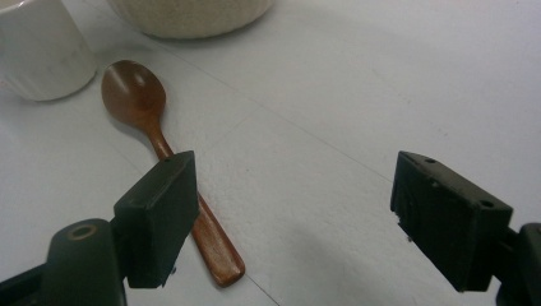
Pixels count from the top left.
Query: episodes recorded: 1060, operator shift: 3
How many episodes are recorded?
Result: 1060 episodes have been recorded.
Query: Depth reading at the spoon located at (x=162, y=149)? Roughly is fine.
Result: Its depth is about 7 inches.
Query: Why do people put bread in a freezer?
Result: Freezing bread keeps it from going mouldy or stale so quickly.
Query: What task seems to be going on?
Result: The open gripper seems to be getting ready to pick something up from the surface.
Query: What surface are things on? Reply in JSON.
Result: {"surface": "flat, whitish, with thin lines or scratches"}
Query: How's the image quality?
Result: The photo is a bit soft and grainy, with fairly even, diffuse light.
